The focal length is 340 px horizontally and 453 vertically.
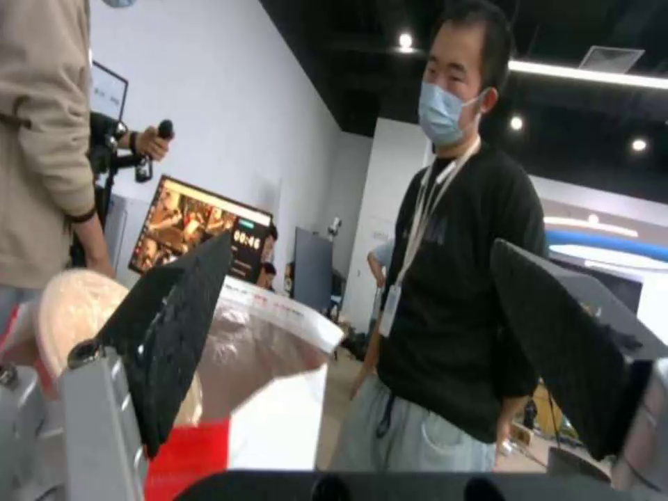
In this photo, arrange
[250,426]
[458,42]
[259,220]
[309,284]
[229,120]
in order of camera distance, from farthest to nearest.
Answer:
1. [229,120]
2. [309,284]
3. [259,220]
4. [458,42]
5. [250,426]

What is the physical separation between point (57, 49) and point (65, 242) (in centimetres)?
42.7

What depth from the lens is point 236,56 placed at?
3.954 m

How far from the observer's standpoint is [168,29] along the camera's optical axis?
3.138 m

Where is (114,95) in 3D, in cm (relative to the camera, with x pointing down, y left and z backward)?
(-87.8, 164.4, -253.1)

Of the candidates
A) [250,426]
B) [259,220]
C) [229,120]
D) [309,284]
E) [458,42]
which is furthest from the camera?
[229,120]

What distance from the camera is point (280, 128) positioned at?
4867mm

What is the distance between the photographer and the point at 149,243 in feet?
4.923

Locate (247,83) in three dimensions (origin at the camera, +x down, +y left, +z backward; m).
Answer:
(-1.553, 1.054, -4.166)

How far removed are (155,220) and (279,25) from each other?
12.242 feet

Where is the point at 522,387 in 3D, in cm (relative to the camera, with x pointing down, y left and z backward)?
(22.2, -41.1, -73.3)

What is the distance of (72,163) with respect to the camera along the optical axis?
2.947 ft

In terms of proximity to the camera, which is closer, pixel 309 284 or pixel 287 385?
pixel 287 385

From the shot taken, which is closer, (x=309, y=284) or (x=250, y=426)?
(x=250, y=426)

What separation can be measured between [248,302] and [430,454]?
53.9 cm

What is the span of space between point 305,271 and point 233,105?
8.479ft

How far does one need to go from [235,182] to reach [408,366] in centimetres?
370.4

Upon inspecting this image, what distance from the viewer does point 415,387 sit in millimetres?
822

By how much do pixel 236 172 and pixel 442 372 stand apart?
148.20 inches

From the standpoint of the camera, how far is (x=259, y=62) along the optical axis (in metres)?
4.322

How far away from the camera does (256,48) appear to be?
4.233 meters

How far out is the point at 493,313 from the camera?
760 millimetres

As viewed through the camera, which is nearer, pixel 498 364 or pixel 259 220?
pixel 498 364
